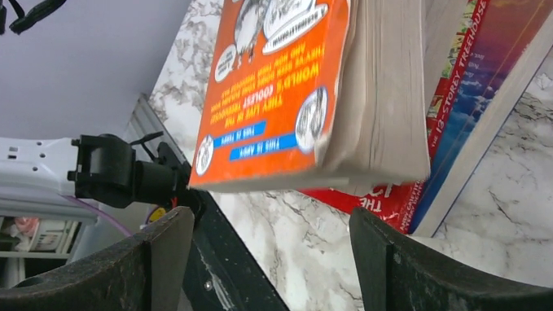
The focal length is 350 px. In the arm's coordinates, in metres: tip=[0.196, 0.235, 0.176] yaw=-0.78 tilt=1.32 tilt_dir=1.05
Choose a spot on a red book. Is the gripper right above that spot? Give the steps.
Red book: at (391, 201)
Going straight down, the gripper lands at: (433, 243)
Offset right in the image ≈ -0.007 m
Offset up in the image ≈ 0.025 m
Image right, in the arm's axes = (cos(yaw), sin(yaw)) = (cos(-0.78), sin(-0.78)) = (0.711, -0.703)
Image up, in the arm's axes = (-sin(yaw), cos(yaw)) = (0.703, 0.711)
Move = offset right × image right + offset up × image up = -0.007 × (0.711, -0.703) + 0.025 × (0.703, 0.711) = (0.013, 0.023) m
Target = tip + move = (0.196, 0.235) + (0.013, 0.023) = (0.209, 0.258) m
Distance to move = √(0.013² + 0.023²) = 0.026 m
Lined up (within 0.02 m)? 0.026 ≥ 0.02, so no
